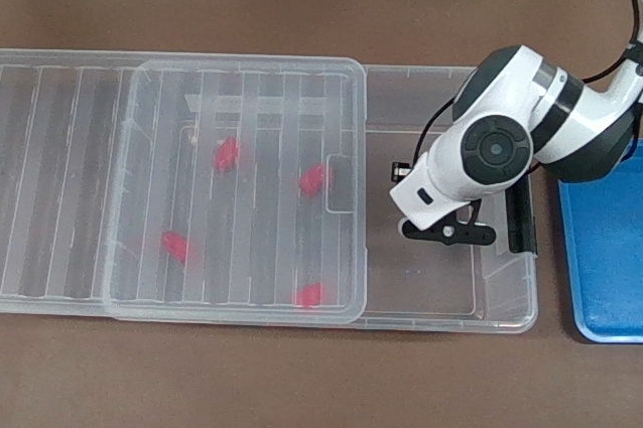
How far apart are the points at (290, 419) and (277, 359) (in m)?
0.091
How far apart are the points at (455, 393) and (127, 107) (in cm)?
66.7
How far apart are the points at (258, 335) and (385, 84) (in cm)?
50.1
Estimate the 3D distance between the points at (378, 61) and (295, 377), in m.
0.580
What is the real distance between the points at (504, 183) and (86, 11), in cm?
91.8
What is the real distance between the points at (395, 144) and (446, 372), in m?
0.389
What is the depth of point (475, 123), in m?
0.659
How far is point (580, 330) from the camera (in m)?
1.017
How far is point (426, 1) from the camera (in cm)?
125.9
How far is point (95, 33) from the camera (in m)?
1.247
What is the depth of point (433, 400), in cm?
100.8
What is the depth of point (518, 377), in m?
1.012
